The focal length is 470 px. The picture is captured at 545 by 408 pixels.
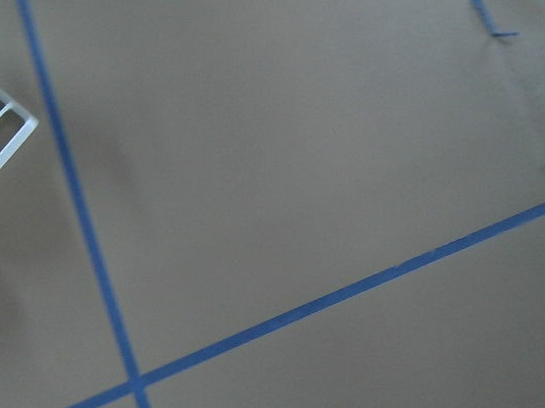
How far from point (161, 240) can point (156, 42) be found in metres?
0.17

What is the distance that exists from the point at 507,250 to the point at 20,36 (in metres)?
0.46

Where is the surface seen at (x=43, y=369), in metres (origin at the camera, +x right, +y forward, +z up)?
(-0.185, 0.385, -0.134)

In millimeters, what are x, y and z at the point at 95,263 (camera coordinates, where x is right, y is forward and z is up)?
(-147, 397, -50)

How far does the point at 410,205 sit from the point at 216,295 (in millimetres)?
181

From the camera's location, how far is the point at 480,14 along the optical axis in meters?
0.43

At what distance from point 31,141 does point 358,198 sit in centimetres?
28.4

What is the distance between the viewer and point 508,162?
1.348 ft

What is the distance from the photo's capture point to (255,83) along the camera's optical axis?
419 mm

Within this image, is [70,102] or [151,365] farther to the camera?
[70,102]

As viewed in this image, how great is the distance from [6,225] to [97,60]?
0.16 meters

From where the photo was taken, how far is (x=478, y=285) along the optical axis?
1.300 ft

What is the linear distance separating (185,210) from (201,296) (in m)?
0.07

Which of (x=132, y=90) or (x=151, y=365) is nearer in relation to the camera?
(x=151, y=365)

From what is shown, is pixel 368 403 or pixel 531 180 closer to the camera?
pixel 368 403

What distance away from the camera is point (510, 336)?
15.37 inches

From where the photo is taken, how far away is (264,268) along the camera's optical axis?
1.303 feet

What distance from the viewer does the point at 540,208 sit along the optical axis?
406 mm

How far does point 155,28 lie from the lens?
42.6cm

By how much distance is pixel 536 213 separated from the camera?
40.5 cm

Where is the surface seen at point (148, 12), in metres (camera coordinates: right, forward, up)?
(-0.110, 0.427, 0.170)
